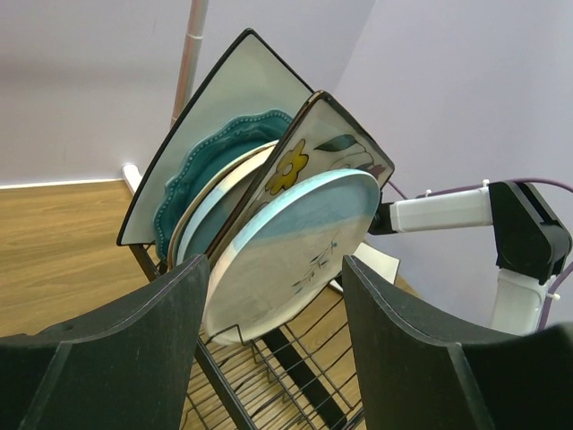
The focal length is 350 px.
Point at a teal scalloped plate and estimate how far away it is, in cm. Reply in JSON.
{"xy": [247, 132], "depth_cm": 30.8}
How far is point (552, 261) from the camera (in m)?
0.44
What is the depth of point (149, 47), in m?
0.63
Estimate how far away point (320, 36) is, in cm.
84.8
